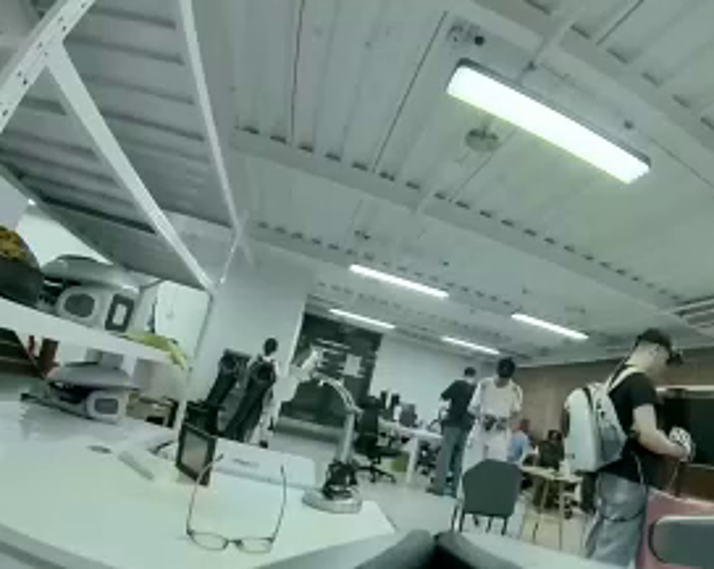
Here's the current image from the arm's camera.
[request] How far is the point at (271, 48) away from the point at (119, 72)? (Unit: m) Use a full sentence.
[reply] The distance separating the point at (271, 48) and the point at (119, 72) is roughly 1.38 metres.
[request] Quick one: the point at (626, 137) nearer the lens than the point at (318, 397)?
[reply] yes
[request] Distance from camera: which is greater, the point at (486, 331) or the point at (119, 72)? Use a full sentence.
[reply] Ranking the point at (486, 331) and the point at (119, 72) by depth, the farther comes out as the point at (486, 331).
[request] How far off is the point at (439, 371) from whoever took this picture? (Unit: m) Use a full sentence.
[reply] The point at (439, 371) is at a depth of 5.15 metres.
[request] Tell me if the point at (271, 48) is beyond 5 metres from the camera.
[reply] no
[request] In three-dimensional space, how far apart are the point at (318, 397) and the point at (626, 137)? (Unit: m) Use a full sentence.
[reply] A string stretched from the point at (318, 397) to the point at (626, 137) would measure 4.94 metres.
